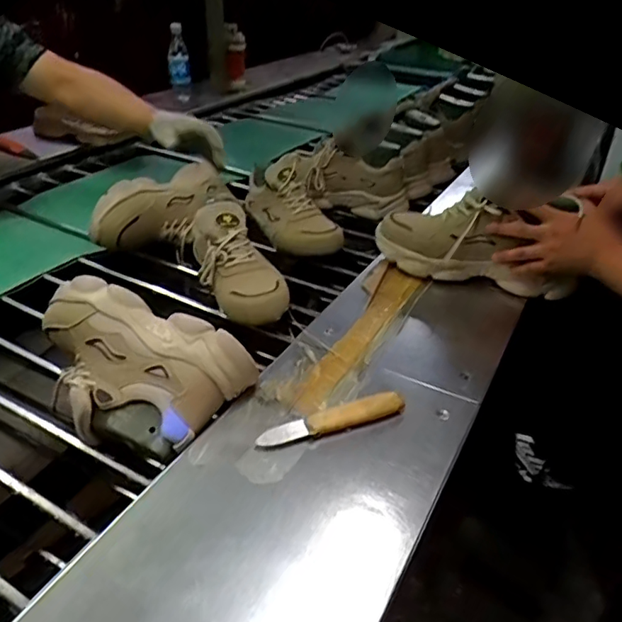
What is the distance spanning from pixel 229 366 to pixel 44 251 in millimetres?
522

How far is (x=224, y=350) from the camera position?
57.2cm

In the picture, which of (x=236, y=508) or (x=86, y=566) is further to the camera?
(x=236, y=508)

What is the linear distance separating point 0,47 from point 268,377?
963 millimetres

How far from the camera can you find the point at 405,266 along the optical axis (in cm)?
80.5

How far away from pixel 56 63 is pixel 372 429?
3.104 feet

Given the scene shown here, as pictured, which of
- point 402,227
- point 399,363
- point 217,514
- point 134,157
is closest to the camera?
point 217,514

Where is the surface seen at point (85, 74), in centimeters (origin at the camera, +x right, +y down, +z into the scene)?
(-43.0, -45.2, 105.9)

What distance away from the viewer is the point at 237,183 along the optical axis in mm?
1201

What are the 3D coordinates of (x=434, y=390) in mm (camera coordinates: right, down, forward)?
(139, 90, 624)

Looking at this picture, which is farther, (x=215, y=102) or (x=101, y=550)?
(x=215, y=102)

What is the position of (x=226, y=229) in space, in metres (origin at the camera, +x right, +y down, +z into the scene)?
(-0.119, -0.115, 0.778)

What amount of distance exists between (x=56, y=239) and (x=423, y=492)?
755 millimetres

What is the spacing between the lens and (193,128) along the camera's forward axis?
988 millimetres

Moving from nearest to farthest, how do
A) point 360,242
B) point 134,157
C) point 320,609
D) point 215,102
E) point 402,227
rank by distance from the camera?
point 320,609
point 402,227
point 360,242
point 134,157
point 215,102

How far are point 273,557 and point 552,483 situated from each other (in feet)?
1.576

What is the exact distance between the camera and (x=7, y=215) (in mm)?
1020

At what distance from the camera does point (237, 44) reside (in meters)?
1.568

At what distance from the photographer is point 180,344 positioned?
0.578m

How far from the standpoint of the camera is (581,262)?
689 mm

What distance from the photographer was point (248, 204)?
39.98 inches

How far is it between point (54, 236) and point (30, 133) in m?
0.524

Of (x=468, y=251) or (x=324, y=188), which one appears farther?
(x=324, y=188)
